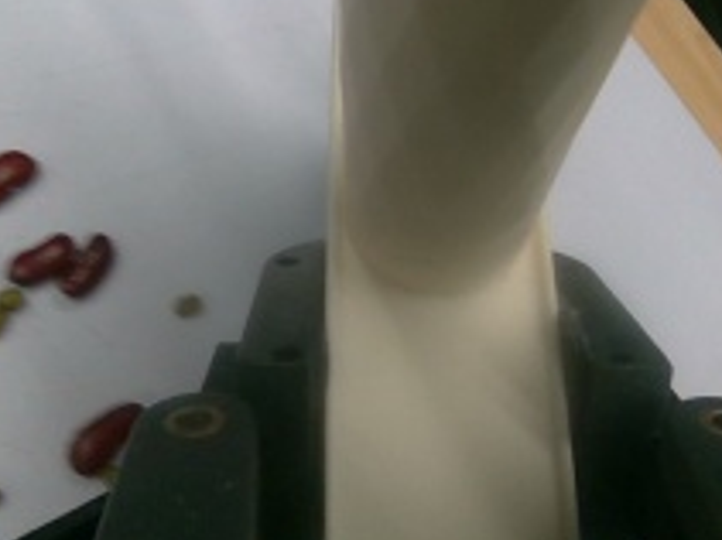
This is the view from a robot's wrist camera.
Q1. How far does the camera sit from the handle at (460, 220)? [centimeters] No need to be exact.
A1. 9 centimeters, roughly.

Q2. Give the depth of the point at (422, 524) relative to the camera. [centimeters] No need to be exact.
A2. It's roughly 8 centimeters from the lens.

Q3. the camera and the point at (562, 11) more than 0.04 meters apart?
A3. Yes.

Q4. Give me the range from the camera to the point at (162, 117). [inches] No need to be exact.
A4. I'd estimate 7 inches.

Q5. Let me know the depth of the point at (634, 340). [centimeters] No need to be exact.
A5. It's 8 centimeters away.

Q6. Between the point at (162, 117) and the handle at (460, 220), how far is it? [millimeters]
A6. approx 115 millimeters

